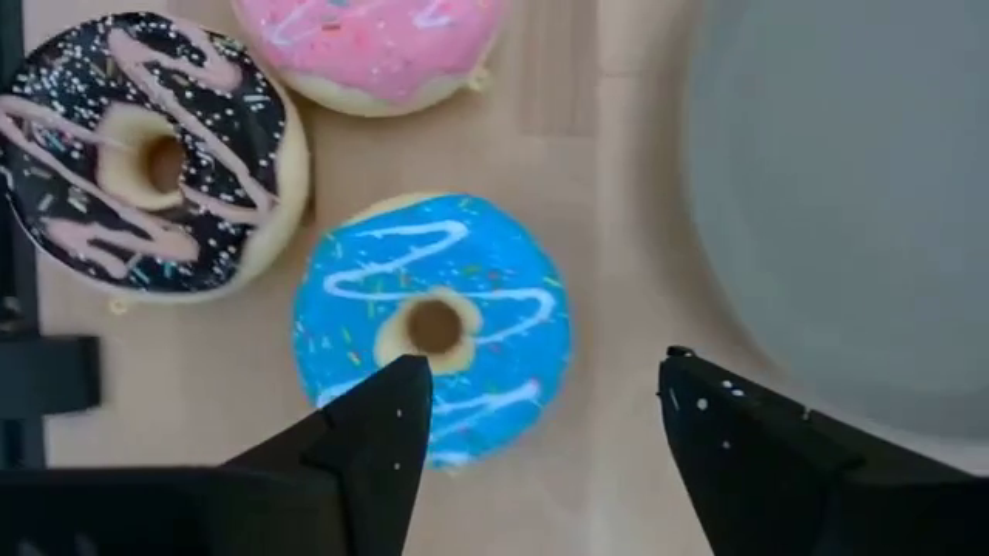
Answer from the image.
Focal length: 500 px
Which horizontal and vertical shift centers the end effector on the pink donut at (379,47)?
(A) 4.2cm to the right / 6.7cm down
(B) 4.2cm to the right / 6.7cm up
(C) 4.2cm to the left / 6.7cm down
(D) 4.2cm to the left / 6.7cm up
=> D
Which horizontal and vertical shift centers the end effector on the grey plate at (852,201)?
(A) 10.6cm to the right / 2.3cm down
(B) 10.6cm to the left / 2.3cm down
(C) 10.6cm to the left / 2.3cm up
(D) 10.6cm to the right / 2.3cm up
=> D
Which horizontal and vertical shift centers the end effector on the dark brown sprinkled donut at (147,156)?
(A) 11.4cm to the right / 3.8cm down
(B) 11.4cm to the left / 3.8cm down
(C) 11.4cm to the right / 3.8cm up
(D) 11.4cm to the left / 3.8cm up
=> D
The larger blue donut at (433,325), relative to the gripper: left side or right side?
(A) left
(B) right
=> A
